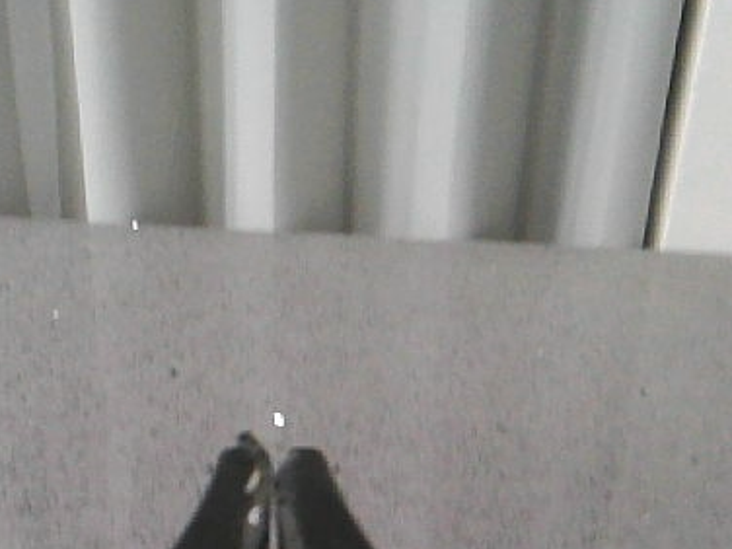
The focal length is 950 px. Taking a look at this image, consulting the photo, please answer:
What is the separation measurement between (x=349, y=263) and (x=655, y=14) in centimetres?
25.3

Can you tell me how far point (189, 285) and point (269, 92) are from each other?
0.492 feet

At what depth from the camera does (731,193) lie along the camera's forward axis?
675mm

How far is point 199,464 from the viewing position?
450 mm

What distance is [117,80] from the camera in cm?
67.6

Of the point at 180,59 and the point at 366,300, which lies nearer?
the point at 366,300

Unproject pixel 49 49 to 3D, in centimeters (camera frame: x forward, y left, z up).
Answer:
(68.3, 23.3, 16.6)

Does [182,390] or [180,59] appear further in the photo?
[180,59]

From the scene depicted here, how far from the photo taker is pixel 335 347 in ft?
1.818

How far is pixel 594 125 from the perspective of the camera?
2.204ft

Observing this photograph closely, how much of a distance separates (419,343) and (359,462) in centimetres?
12.1

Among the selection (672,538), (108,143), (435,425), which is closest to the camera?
(672,538)

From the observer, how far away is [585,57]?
65.8 cm

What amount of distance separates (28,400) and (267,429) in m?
0.130

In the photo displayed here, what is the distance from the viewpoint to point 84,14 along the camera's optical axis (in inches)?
25.84

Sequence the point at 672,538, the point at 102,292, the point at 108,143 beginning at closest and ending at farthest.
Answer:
the point at 672,538, the point at 102,292, the point at 108,143

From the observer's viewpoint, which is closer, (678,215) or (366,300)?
(366,300)

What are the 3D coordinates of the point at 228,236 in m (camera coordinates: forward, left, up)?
(0.695, 0.101, 0.028)

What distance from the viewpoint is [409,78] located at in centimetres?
67.2

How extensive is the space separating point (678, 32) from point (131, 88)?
1.230 feet

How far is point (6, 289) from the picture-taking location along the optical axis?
1.991 feet

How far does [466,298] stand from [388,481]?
0.645ft

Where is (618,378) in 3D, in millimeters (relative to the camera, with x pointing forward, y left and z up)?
(537, -136, -56)
